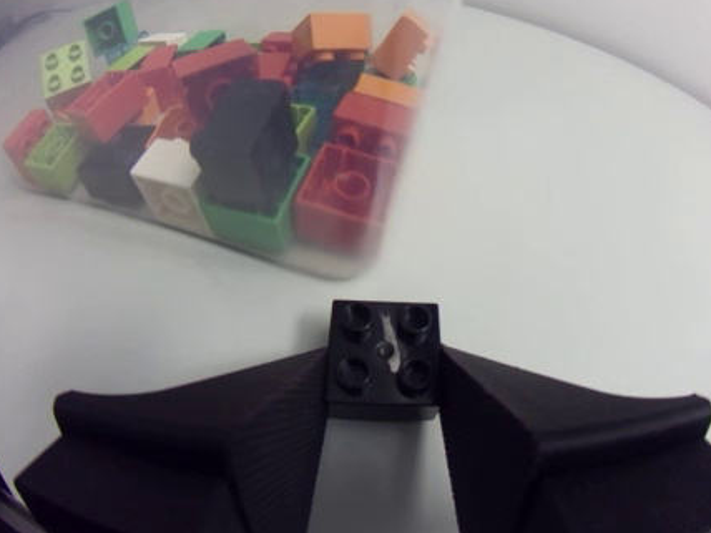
Ranking the surface at (67, 319) and the surface at (147, 523) by distance from the camera, which comes out farther?
the surface at (67, 319)

From the camera, how far is the surface at (90, 136) (millimetres)?
approx. 106mm

Does the surface at (685, 366) sit beyond the 48mm mark from the camera?
yep

If you stretched a string from the surface at (676, 143) straight to the surface at (90, 136), how long would it be (millimetres)?
approx. 394mm

Quick one: the surface at (676, 143) or the surface at (186, 326), which is farther out from the camera?
the surface at (676, 143)

